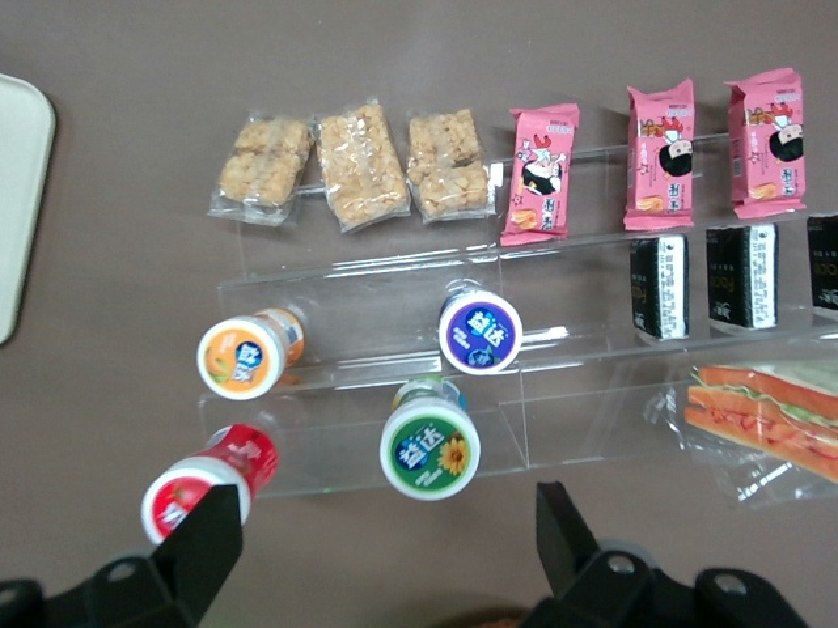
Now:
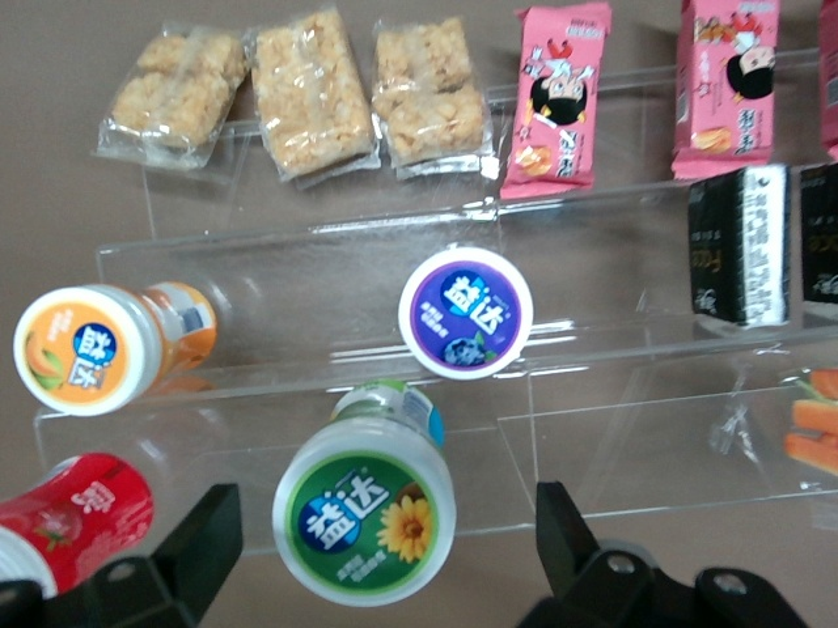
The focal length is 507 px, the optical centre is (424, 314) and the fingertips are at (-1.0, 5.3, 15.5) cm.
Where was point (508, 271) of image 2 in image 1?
[507, 307]
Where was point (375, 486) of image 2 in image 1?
[437, 433]
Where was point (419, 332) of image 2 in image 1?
[452, 346]
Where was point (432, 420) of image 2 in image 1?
[460, 400]
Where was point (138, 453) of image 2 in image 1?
[263, 424]
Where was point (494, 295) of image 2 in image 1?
[498, 322]
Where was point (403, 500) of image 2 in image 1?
[452, 440]
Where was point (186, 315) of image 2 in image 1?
[289, 332]
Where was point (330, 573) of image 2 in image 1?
[412, 481]
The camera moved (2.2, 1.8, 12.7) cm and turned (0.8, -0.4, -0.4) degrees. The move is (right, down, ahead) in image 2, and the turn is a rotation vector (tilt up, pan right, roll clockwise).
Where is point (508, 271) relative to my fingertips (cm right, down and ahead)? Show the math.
Same point in image 1: (507, 307)
Lens distortion: small
Corrected for the turn = (507, 307) rotated by (-0.8, 0.4, 0.4) degrees = (511, 315)
Disparity in y = 315 - 271 = 44 px
Pixels from centre = 315 - 314 = 1 px
Depth = (focal length · move down - pixels from centre · move ahead) / disparity = (507 · 1.8 - 1 · 12.7) / 44 = (912.6 - 12.7) / 44 = 899.9 / 44 = 20.5 cm
Right of the camera = (x - centre x) · depth / focal length = (508 - 424) · 20.5 / 507 = 3.4 cm
Down from the camera = (y - centre y) · depth / focal length = (271 - 314) · 20.5 / 507 = -1.7 cm
From the fingertips = (right, down, depth) - fingertips = (3.4, -1.7, 20.5) - (-1.0, 5.3, 15.5) = (4.4, -7.0, 5.0) cm
Between the fingers? no
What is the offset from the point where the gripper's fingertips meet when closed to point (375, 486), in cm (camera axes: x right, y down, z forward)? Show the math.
Same point in image 1: (437, 433)
Lens distortion: small
Corrected for the turn = (437, 433) rotated by (-0.8, 0.4, 0.4) degrees = (440, 441)
Disparity in x = 440 - 375 = 65 px
Pixels from centre = 440 - 424 = 16 px
Depth = (focal length · move right - pixels from centre · move ahead) / disparity = (507 · 2.2 - 16 · 12.7) / 65 = (1115.4 - 203.2) / 65 = 912.2 / 65 = 14.0 cm
Right of the camera = (x - centre x) · depth / focal length = (375 - 424) · 14.0 / 507 = -1.4 cm
Down from the camera = (y - centre y) · depth / focal length = (486 - 314) · 14.0 / 507 = 4.7 cm
From the fingertips = (right, down, depth) - fingertips = (-1.4, 4.7, 14.0) - (-1.0, 5.3, 15.5) = (-0.4, -0.6, -1.5) cm
Between the fingers? yes
